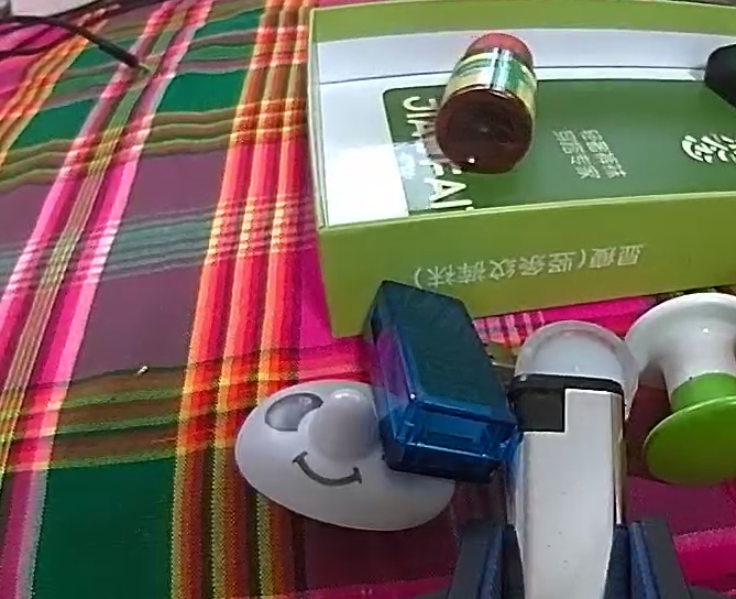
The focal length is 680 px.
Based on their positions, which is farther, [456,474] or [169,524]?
[169,524]

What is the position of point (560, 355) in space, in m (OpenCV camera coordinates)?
(0.041, 0.012, 0.140)

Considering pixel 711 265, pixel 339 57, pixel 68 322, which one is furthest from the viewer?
pixel 339 57

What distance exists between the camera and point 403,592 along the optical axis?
126 millimetres

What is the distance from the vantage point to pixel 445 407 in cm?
11.9

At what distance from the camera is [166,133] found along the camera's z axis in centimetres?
25.9

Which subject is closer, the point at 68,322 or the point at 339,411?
the point at 339,411

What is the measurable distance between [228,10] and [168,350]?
255mm

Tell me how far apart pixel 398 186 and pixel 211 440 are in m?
0.103

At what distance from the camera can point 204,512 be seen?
143mm

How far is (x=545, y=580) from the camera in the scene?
10.5cm

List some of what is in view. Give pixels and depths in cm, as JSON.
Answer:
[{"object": "chrome lighter", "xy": [569, 552], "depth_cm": 10.7}]

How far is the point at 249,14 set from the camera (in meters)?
0.347

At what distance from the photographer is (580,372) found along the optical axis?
136mm

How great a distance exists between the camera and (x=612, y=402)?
120 mm

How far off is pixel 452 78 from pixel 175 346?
0.395 ft

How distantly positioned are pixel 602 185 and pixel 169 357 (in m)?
0.145

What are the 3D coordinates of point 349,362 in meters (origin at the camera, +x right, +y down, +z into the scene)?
(-0.005, 0.016, 0.169)
